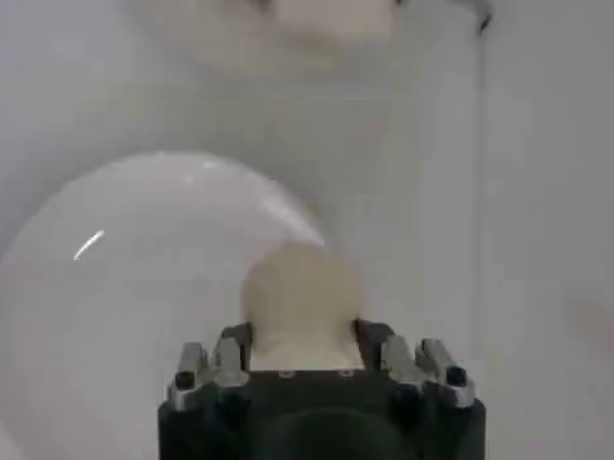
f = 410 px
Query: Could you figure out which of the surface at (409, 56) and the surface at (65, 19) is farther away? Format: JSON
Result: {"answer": "surface at (409, 56)"}
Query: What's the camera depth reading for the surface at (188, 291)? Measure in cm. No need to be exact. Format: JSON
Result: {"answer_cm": 38}
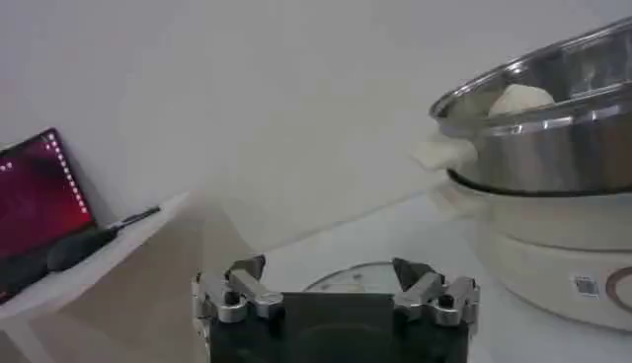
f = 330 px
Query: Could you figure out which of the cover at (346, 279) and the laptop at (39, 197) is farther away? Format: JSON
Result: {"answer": "laptop"}
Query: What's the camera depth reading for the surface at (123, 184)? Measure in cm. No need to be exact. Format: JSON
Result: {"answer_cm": 78}
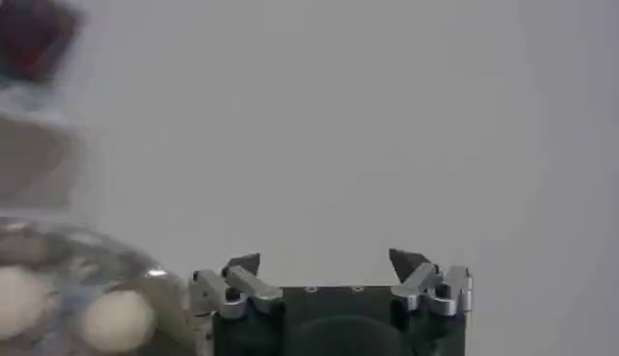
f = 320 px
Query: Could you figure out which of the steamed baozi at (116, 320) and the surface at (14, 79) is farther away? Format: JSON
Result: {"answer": "surface at (14, 79)"}
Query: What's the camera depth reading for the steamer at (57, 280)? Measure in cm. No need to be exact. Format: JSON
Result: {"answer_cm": 37}
